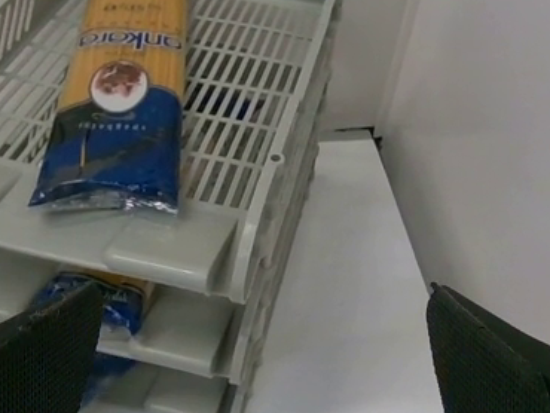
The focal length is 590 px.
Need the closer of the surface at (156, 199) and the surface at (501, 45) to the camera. The surface at (156, 199).
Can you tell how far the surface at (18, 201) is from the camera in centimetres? 34.9 centimeters.
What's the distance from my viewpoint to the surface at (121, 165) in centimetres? 34.1 centimeters.
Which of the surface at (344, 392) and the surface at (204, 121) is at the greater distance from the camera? The surface at (344, 392).
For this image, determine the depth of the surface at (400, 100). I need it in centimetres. 68.6 centimeters.
